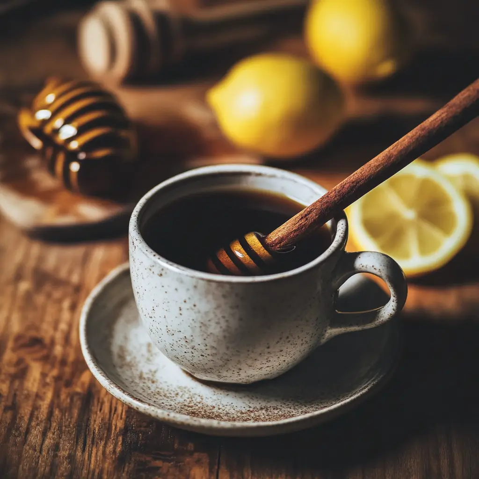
Work out how far the speckled ceramic mug located at [256, 302] is from the camera's viewpoint. Answer in millimeters.
Close to 324 mm.

Work out how far the speckled saucer located at [233, 402] is from the camera's viewpoint. Answer in millimeters.
Close to 356 mm.

Work out how far the lemon slice located at [413, 219] is from the camera's viewpoint. Answer in millimeters.
Close to 464 mm.

Work out how far the point at [384, 60] is from the camera's viewpoint. Answer in millimeters.
Close to 575 mm.

Work out how far the whole lemon located at [276, 105] is from the camera's viewpoint. Answer in millimeters.
Close to 506 mm.

Work out how far the mug rim is from the camera's viewpoint. Answer in millimeters.
Close to 320 mm.

